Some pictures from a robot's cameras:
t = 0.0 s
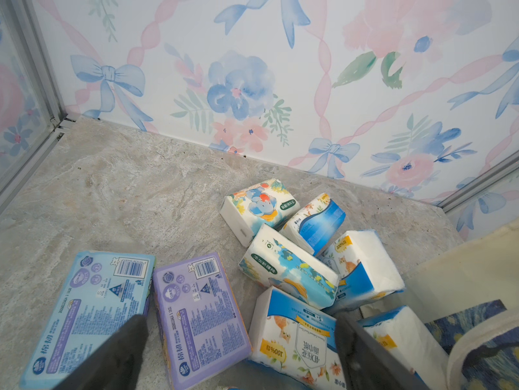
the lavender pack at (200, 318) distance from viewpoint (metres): 0.271
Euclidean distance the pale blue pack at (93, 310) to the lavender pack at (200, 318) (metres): 0.122
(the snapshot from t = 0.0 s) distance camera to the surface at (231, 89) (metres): 0.487
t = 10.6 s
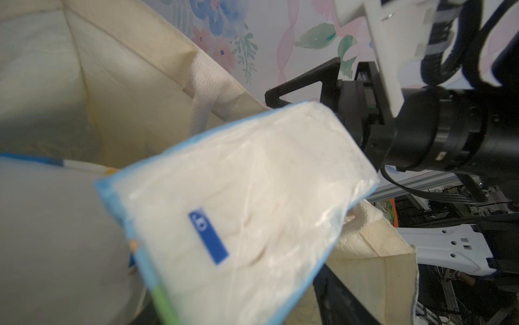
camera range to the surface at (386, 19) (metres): 0.096
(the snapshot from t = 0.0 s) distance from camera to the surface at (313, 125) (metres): 0.571
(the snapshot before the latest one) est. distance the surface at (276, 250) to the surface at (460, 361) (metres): 0.228
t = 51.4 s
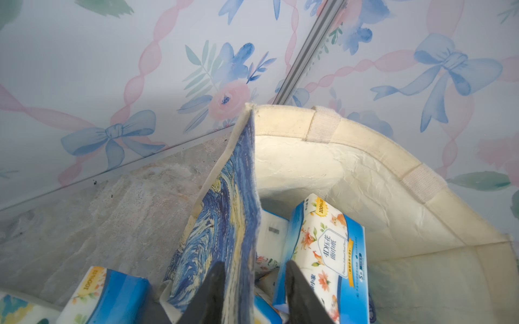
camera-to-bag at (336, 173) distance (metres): 0.273
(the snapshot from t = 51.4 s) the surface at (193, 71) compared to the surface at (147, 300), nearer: surface at (147, 300)
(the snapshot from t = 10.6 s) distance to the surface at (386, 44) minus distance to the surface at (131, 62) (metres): -0.028
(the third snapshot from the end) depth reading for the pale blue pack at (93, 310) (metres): 0.231
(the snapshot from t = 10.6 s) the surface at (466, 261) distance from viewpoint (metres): 0.272
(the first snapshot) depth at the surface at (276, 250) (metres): 0.333
